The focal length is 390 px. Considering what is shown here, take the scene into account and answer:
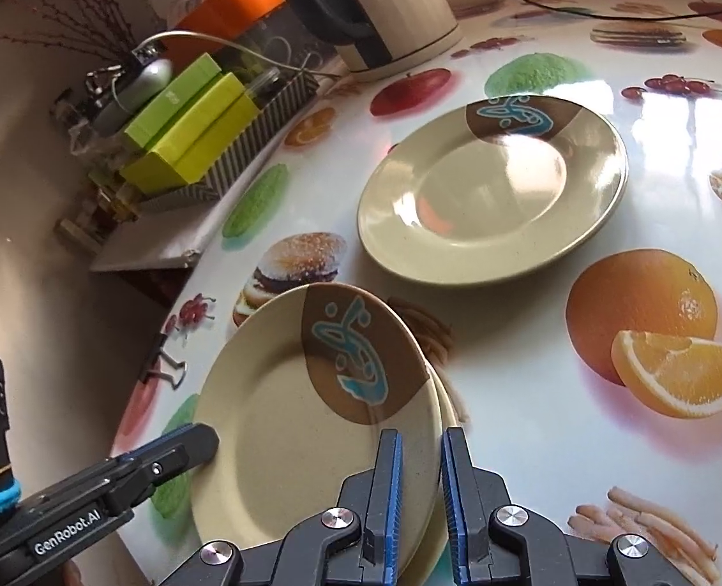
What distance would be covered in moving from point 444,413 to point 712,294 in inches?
4.68

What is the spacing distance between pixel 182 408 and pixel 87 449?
3.110 feet

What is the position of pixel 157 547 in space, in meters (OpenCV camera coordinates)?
(-0.147, 0.164, 0.200)

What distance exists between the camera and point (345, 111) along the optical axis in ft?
1.258

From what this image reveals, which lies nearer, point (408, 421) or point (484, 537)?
point (484, 537)

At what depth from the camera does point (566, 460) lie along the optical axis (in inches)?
4.44

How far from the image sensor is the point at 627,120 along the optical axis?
7.12 inches

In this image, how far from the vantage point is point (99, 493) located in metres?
0.108

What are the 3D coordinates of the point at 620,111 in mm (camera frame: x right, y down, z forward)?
(156, -121, 188)

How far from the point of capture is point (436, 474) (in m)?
0.106

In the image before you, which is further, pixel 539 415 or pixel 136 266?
pixel 136 266

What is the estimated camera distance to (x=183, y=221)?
48.2cm

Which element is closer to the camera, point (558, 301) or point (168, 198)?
point (558, 301)

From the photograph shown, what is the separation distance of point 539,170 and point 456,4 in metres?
0.477

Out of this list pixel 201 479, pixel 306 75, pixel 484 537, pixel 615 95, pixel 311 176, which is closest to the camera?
pixel 484 537

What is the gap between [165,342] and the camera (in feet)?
1.071

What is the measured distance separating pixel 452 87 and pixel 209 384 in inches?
11.56

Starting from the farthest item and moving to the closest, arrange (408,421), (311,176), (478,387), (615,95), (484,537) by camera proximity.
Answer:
(311,176), (615,95), (478,387), (408,421), (484,537)

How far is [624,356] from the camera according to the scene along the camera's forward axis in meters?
0.120

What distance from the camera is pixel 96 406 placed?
881 mm

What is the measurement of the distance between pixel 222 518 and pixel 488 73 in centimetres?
36.7

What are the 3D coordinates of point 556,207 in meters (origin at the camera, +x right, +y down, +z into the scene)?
(0.089, -0.042, 0.163)

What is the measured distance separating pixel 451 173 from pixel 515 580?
206 millimetres
